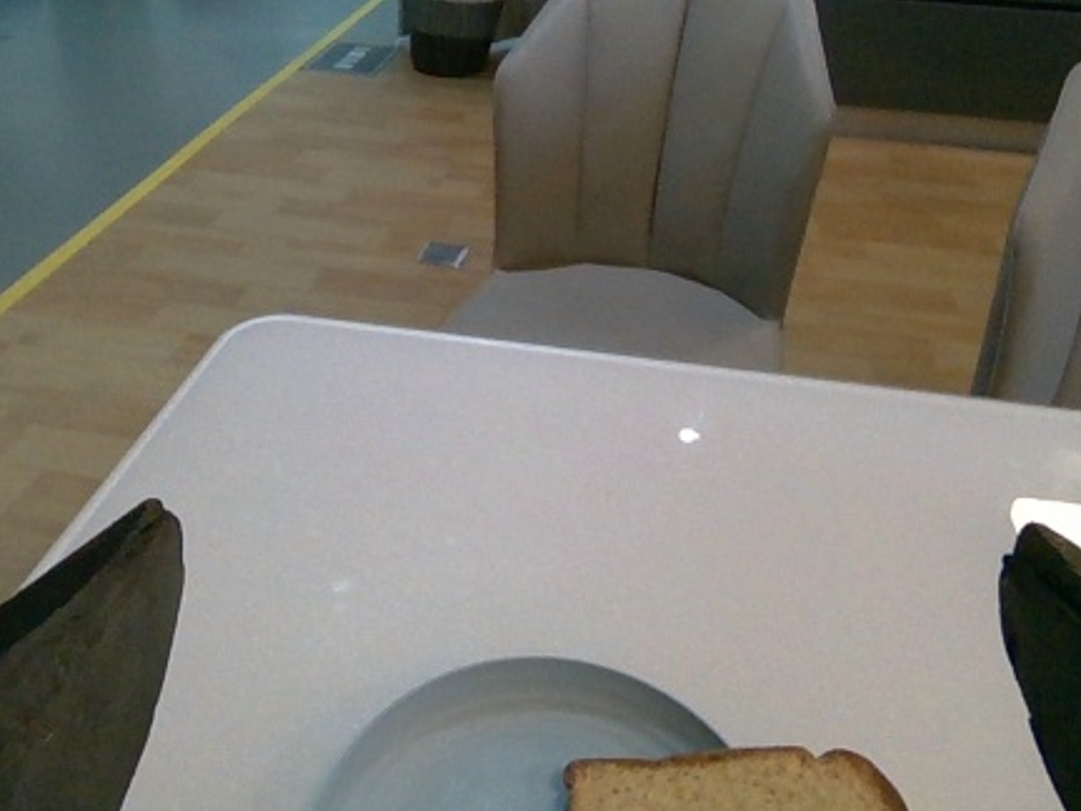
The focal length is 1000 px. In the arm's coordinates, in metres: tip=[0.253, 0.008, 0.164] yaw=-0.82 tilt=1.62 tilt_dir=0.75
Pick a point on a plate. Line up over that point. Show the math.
Plate: at (449, 794)
Going straight down, the gripper lands: below the image
Error right in the image ~ -0.019 m
Error up in the image ~ 0.229 m
Image right, in the arm's axes = (cos(yaw), sin(yaw)) = (cos(-0.82), sin(-0.82)) = (0.682, -0.731)
Image up, in the arm's axes = (-sin(yaw), cos(yaw)) = (0.731, 0.682)
Move = error right * image right + error up * image up = -0.019 * (0.682, -0.731) + 0.229 * (0.731, 0.682) = (0.154, 0.170) m
Goal = tip + move = (0.253, 0.008) + (0.154, 0.170) = (0.407, 0.178) m
Distance to move = sqrt(0.154**2 + 0.170**2) = 0.229 m
Lined up before the move (within 0.02 m)? 0.229 >= 0.02, so no
